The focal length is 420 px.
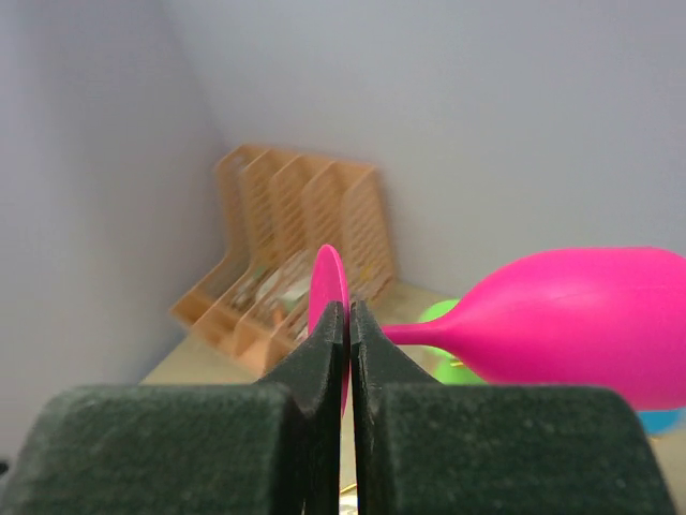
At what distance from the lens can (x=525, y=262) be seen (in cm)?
19.2

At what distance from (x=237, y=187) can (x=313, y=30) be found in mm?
377

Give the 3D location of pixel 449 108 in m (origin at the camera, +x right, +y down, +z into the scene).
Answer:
(0.131, -0.203, 0.552)

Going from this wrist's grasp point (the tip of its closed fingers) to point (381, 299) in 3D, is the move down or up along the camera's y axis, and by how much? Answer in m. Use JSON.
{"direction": "down", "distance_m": 0.057}

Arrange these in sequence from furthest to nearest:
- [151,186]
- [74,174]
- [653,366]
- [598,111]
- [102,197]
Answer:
[151,186]
[102,197]
[74,174]
[598,111]
[653,366]

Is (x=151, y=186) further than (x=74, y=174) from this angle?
Yes

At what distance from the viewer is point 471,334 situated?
178 mm

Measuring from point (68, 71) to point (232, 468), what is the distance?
0.79m

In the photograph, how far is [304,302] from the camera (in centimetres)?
80.2

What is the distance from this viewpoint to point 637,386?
171 millimetres

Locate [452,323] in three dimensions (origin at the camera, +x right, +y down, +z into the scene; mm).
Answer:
(44, 26, 182)

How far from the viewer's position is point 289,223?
801 mm

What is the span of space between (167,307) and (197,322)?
0.459 ft

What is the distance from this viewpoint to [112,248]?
0.76 m

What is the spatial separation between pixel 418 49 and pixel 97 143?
536mm

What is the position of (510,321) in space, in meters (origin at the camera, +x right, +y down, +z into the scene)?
(0.066, 0.024, 0.173)

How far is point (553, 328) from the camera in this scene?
0.554ft

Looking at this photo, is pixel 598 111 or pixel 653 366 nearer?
pixel 653 366

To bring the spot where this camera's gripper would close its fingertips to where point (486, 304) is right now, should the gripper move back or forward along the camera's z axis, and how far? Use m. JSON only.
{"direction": "forward", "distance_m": 0.031}

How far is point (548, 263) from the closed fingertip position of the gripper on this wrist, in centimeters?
9.7

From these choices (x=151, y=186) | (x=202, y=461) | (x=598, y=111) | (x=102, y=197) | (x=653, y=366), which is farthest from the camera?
(x=151, y=186)

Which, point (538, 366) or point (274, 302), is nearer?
point (538, 366)

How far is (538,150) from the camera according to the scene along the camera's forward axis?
0.52 m

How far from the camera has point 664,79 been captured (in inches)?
15.76

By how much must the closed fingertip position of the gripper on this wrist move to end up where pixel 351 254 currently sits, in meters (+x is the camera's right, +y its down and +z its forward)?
(0.002, -0.030, 0.561)

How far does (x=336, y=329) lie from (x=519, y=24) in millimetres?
462

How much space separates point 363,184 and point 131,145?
0.42 metres
